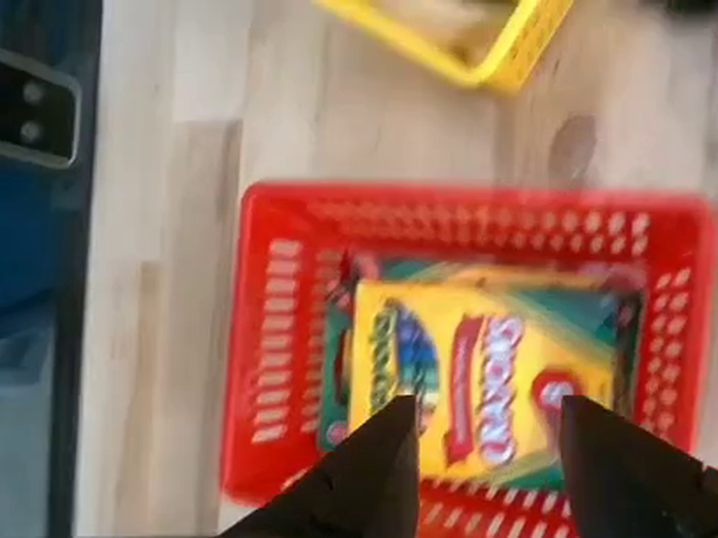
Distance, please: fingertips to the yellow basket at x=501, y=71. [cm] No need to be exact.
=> 12 cm.
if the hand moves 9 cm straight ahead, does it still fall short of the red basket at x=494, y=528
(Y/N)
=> N.
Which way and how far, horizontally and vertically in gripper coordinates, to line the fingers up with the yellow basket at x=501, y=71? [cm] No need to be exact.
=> Right 1 cm, then up 7 cm.
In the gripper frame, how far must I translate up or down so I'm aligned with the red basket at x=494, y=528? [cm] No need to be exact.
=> Down 8 cm.
